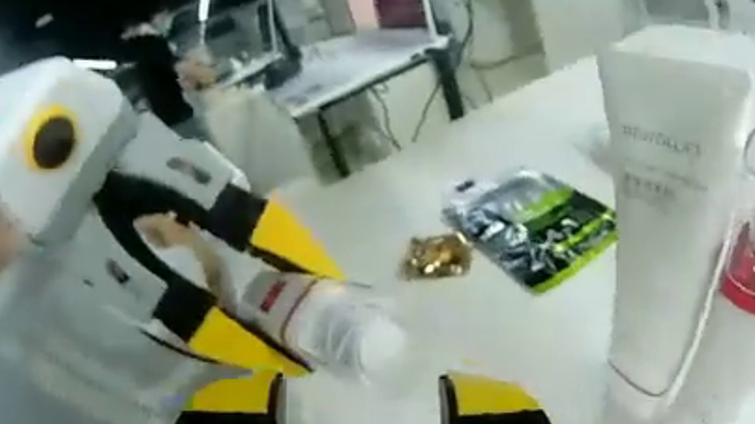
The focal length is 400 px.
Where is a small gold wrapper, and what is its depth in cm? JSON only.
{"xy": [433, 256], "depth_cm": 35.6}
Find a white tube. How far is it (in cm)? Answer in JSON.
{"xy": [675, 113], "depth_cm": 9.4}
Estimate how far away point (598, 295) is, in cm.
24.7
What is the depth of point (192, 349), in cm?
14.4
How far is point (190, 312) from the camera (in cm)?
14.7
